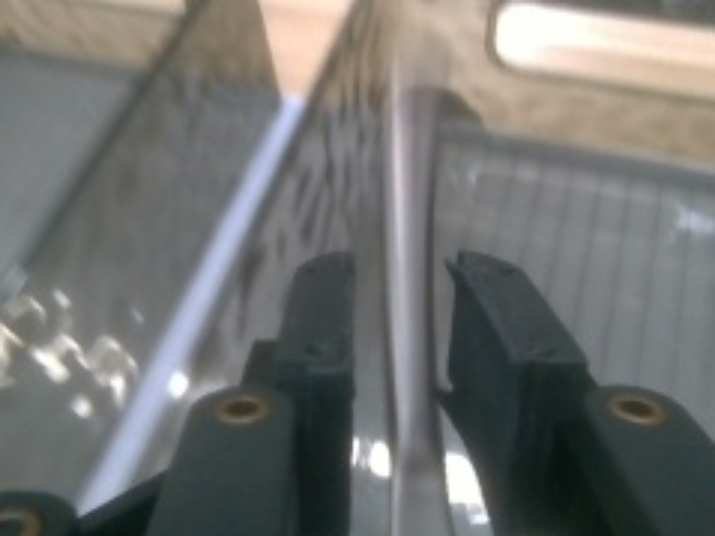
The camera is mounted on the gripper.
Could you tell me how far apart point (1, 387) and point (127, 447) really are?
=> My estimate is 0.063 m.
what depth is point (85, 372) at
=> It's roughly 0.179 m from the lens.
Who's closer to the camera, point (55, 163) or point (127, 447)?
=> Point (127, 447) sits closer.
